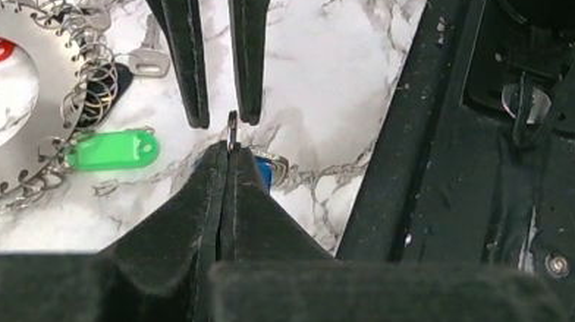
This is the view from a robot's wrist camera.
- Answer true or false: in the wrist camera view, the gripper is to the right of the silver key @ (148,62). Format: JSON
- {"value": "true"}
- Suppose a camera move to centre the green key @ (112,151) is too small. Which side of centre will the green key @ (112,151) still be on, right or left? Format: JSON
- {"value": "left"}
- Should a stitched panorama frame go on the right or left edge to reveal more space on the green key @ (112,151)'s side of the gripper? Format: JSON
- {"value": "left"}
